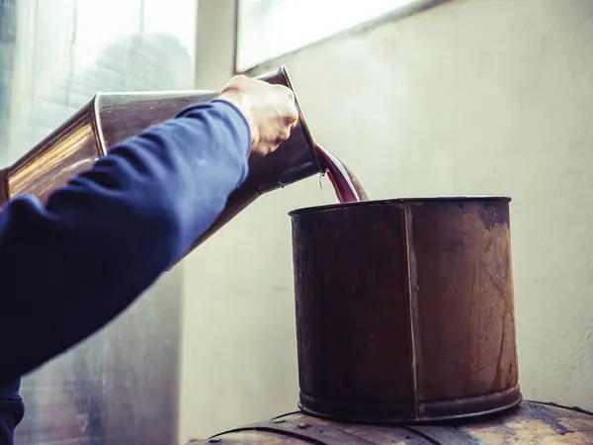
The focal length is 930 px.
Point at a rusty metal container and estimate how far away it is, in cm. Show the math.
Pixel: (405, 310)
Endpoints: (391, 201), (419, 420)
Span in pixels = √((419 − 391)² + (420 − 201)²) = 221 px
True span ≈ 28.0 cm
Depth = focal length × true span / span in pixels = 930 × 28.0 / 221 = 117.8 cm
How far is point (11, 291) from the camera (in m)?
0.77
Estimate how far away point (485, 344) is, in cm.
117.8
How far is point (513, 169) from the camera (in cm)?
146.0
